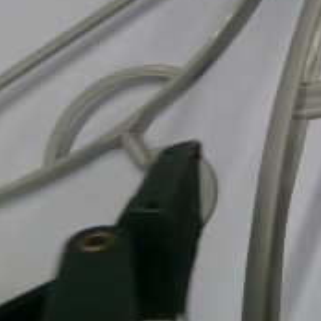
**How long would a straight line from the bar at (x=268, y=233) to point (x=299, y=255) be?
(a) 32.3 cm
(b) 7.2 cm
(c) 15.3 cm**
(c) 15.3 cm

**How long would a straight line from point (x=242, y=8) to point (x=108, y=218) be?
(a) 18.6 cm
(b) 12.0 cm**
(a) 18.6 cm

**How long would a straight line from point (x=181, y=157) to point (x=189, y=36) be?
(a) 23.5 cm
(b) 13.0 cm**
(a) 23.5 cm

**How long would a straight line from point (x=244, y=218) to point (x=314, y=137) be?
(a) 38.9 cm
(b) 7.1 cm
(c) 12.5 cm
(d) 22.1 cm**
(b) 7.1 cm

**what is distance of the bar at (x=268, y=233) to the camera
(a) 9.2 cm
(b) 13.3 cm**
(a) 9.2 cm

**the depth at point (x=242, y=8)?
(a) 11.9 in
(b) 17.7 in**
(a) 11.9 in

